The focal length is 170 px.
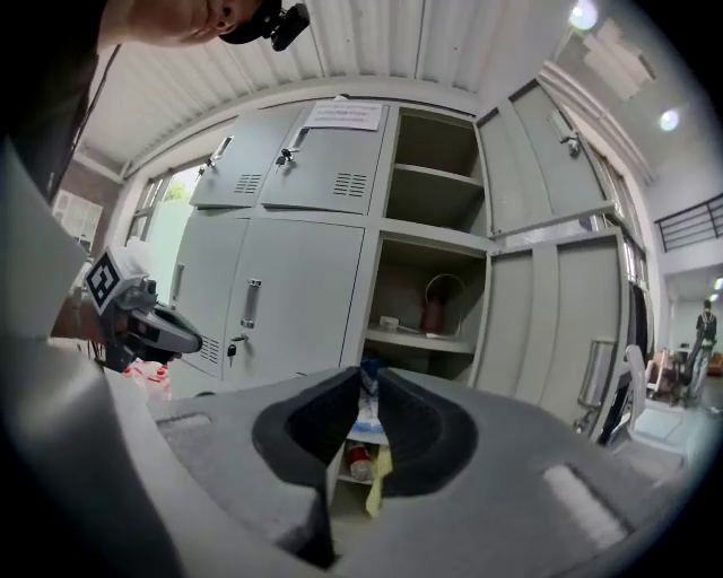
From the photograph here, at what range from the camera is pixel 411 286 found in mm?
746

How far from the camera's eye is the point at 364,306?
0.328 m

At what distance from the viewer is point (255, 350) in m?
0.330

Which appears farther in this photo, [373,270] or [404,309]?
[404,309]

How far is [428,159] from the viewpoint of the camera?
22.46 inches

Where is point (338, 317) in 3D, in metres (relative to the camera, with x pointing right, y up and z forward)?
(-0.052, -0.064, 0.328)

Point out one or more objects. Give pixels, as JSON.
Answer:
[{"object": "yellow gloves", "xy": [379, 480]}]

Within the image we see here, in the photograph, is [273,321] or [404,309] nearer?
[273,321]

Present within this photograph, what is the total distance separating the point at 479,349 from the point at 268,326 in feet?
1.475

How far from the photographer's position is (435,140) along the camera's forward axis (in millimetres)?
476

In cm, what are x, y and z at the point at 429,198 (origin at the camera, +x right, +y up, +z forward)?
(22.6, 30.3, 53.5)

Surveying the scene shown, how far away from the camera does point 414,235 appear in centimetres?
33.8

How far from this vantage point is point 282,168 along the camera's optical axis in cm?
36.4

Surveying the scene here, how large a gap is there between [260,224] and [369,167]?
0.296 metres

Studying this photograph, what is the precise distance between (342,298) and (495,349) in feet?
1.068

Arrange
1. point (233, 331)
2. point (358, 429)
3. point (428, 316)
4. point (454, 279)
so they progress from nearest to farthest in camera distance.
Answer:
point (358, 429), point (233, 331), point (454, 279), point (428, 316)

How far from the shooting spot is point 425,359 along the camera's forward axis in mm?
695

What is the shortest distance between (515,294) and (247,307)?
0.554 m
